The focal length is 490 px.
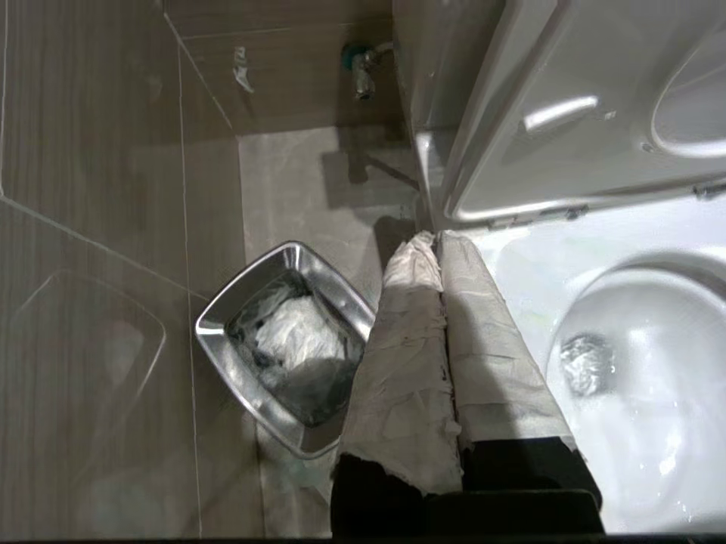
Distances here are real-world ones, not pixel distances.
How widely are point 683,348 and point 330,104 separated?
69.9cm

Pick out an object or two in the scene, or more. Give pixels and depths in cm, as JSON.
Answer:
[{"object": "steel waste bin", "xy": [285, 343], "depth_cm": 67.0}]

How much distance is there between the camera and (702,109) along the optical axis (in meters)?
0.39

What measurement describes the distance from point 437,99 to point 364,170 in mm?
584

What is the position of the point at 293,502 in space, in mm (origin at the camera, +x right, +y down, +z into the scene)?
(-118, 401, 848)

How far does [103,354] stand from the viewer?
0.42 meters

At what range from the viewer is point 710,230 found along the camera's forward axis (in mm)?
487

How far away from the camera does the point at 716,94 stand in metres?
0.39

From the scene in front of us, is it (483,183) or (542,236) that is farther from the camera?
(542,236)

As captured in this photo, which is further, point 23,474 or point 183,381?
point 183,381

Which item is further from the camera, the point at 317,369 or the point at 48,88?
the point at 317,369

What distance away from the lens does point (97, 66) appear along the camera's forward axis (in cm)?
47.3

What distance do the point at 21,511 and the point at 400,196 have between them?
0.78 meters

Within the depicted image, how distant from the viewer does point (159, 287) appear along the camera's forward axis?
1.797ft

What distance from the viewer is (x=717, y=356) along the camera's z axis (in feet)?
1.83

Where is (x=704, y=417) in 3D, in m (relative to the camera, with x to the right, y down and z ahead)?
(0.409, 0.174, 0.558)

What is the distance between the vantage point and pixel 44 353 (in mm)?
342

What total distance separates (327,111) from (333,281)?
1.477ft
